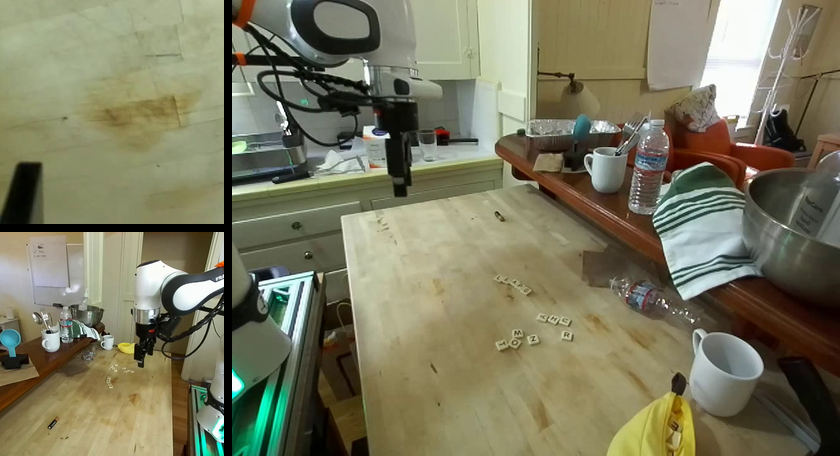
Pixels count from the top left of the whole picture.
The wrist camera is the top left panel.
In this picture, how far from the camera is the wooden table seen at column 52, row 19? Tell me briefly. 0.369 m.
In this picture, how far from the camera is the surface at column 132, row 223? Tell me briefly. 0.403 m.
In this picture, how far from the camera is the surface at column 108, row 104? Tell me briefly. 0.380 m.
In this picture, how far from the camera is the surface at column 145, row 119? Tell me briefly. 0.380 m.
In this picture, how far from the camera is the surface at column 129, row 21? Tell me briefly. 0.364 m.
